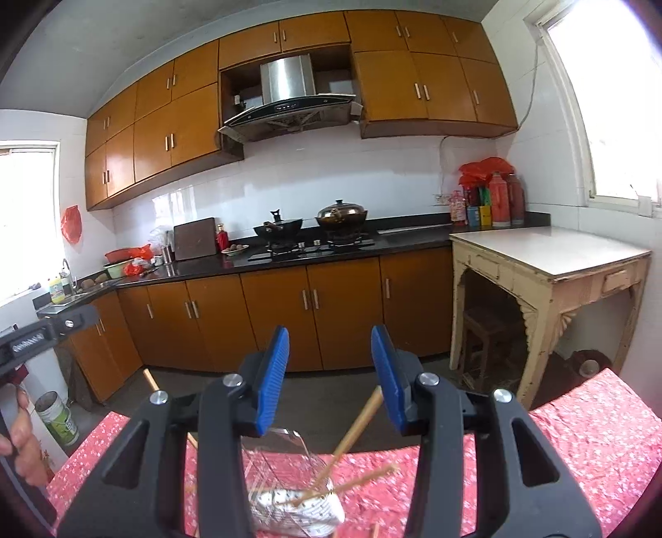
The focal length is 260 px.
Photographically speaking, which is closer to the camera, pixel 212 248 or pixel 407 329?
pixel 407 329

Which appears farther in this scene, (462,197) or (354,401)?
(462,197)

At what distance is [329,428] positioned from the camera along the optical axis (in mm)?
1061

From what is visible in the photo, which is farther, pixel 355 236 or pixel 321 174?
pixel 321 174

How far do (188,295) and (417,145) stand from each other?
1.866 meters

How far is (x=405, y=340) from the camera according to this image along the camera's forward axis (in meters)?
1.393

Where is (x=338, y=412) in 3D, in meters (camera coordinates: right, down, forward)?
(0.041, 0.729, 1.163)

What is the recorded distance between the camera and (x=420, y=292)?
1.307 meters

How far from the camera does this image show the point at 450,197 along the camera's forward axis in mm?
1658

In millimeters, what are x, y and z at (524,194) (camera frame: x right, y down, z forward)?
(1369, -537, 1353)

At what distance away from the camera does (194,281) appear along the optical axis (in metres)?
1.349

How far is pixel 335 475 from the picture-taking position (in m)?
0.292

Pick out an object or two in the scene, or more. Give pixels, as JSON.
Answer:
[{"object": "wire holder", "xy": [290, 488]}]

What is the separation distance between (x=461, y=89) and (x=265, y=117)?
126.2cm

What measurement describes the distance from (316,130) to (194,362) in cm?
186.5

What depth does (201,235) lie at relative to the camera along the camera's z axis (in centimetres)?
179.4

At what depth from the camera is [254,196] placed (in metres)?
1.774

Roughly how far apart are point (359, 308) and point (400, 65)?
152.1 centimetres
